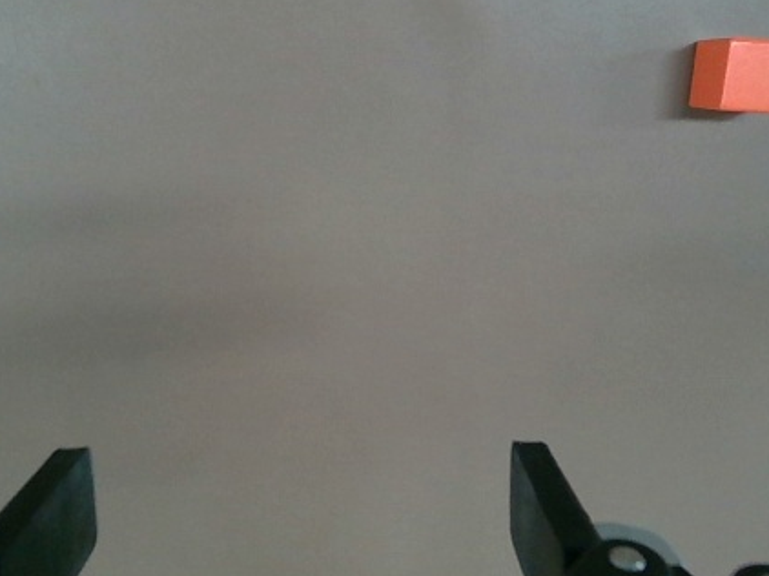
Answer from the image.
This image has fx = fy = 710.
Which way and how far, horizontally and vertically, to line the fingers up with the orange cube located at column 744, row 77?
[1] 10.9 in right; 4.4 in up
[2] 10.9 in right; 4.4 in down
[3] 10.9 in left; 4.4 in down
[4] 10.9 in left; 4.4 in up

1

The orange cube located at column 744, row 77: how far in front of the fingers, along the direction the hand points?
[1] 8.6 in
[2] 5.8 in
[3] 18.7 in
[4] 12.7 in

4

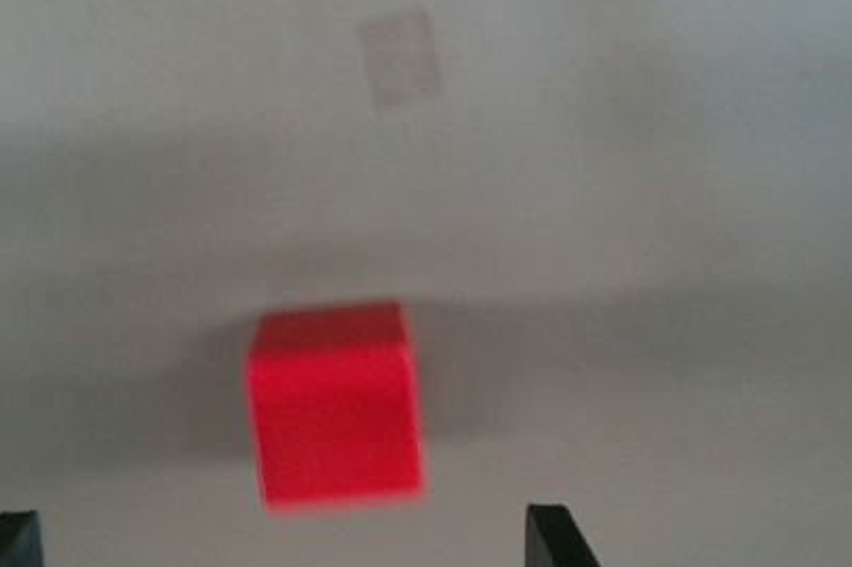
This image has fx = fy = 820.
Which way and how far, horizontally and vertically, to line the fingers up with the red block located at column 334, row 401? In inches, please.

0.3 in right; 0.0 in up

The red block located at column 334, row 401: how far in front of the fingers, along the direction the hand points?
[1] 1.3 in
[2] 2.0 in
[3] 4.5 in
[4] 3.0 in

4

